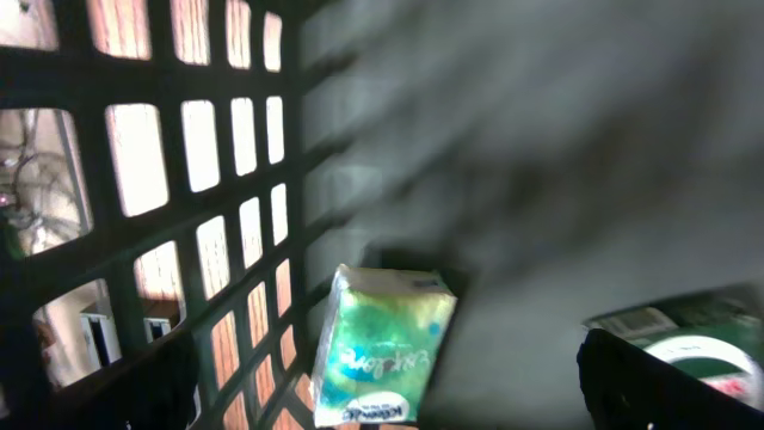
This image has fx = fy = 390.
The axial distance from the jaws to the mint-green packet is 5.7 cm.
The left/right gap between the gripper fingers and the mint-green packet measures 0.3 cm to the right.
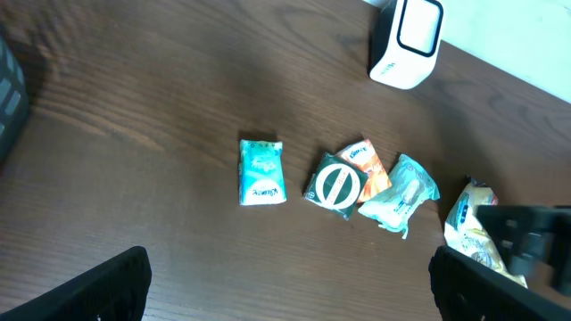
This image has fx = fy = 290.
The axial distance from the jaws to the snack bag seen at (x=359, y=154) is 28.3 cm.
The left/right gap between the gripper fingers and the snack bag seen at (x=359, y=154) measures 9.6 cm to the right.
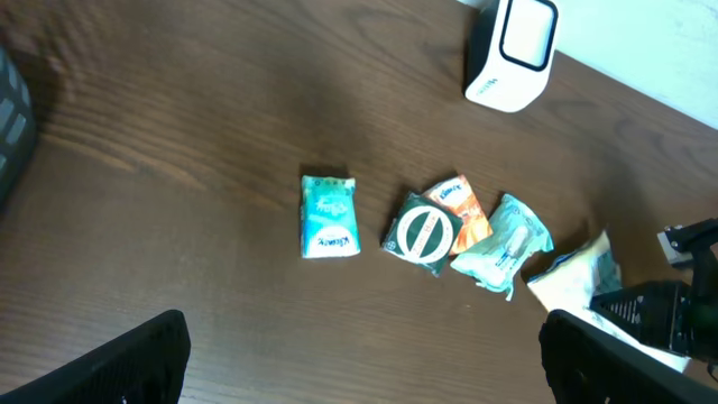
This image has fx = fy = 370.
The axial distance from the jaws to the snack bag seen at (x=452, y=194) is 28.2 cm.
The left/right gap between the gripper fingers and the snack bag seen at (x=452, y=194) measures 9.6 cm to the right.
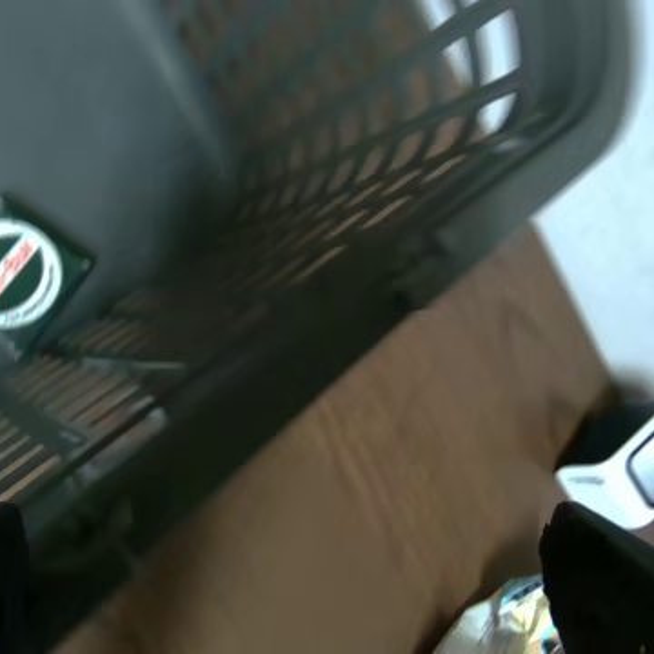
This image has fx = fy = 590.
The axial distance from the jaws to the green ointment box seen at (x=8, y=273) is 21.5 cm.
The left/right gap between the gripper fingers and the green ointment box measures 14.1 cm to the left.
